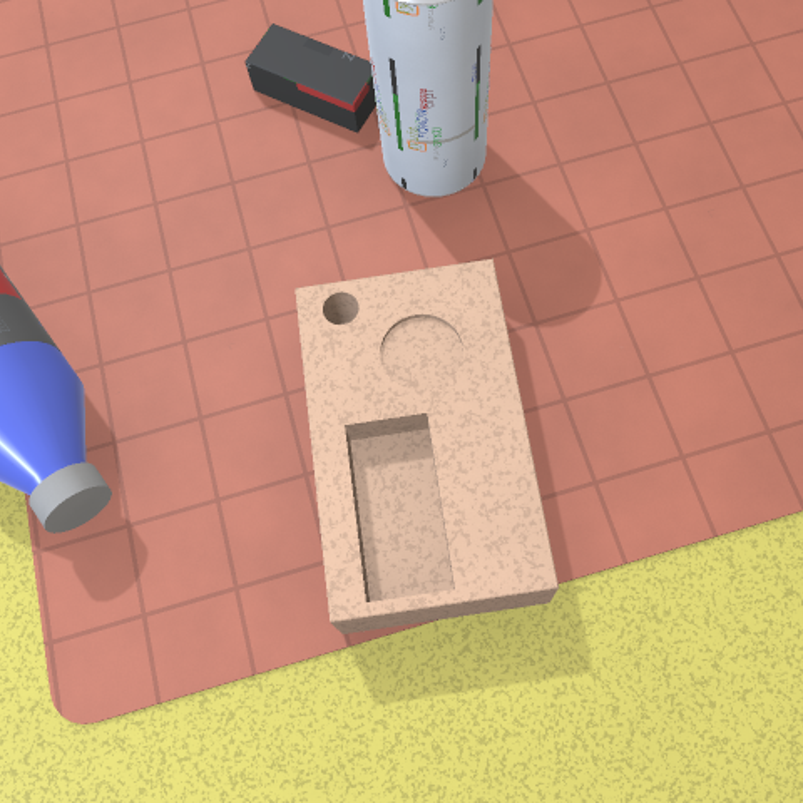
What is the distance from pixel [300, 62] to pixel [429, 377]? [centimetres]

19.6 cm.

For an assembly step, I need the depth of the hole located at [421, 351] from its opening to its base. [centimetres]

0.3 cm.

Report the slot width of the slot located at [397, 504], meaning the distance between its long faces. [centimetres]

3.5 cm.

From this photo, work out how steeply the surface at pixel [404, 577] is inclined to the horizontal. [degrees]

0 deg.

